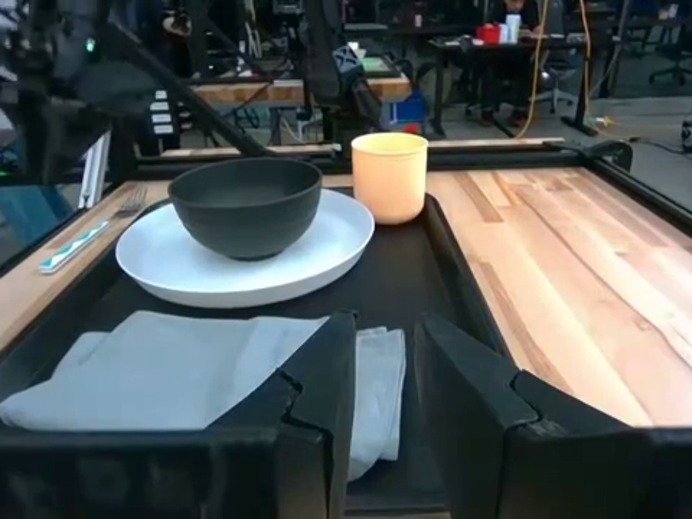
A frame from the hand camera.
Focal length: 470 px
Relative to the camera, is the point at (326, 394) nearer than the point at (143, 201)?
Yes.

Estimate the distance from the camera to the point at (327, 247).
The camera is 48.3 centimetres from the point at (327, 247).

Estimate depth: the point at (170, 234).
Depth: 51.7 centimetres.

Work out which of the point at (577, 424) and the point at (195, 400) is closer to the camera.
The point at (577, 424) is closer to the camera.

distance from the point at (327, 247) to the point at (604, 309)?
Just about 25.8 centimetres.

Looking at this photo, what's the depth of the point at (604, 309)?
The depth is 39.0 centimetres.

How far apart, point to point, are the point at (143, 201) and the point at (195, 400)?
About 43.1 centimetres, straight-line.

